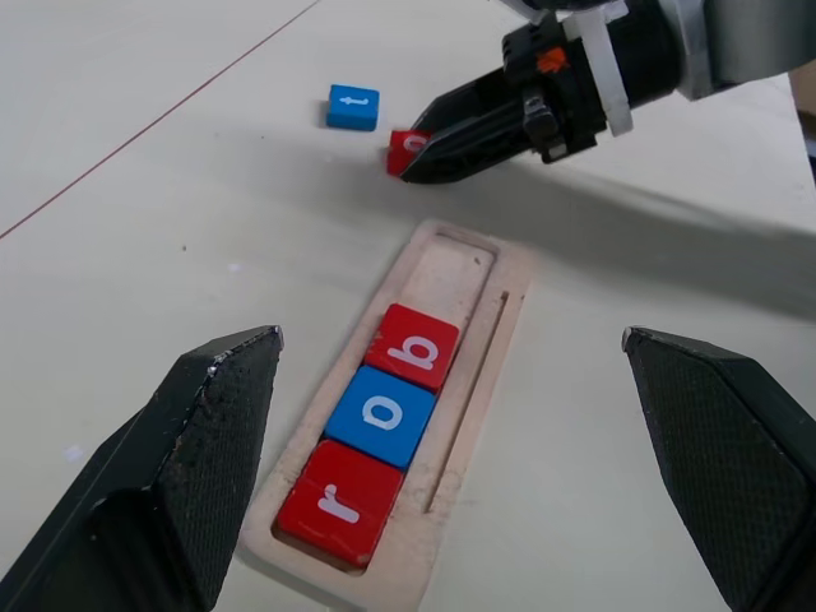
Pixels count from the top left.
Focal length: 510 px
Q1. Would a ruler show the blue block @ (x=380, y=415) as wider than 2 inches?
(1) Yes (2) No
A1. 2

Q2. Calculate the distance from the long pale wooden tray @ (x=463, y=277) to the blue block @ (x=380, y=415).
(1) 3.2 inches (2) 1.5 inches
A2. 1

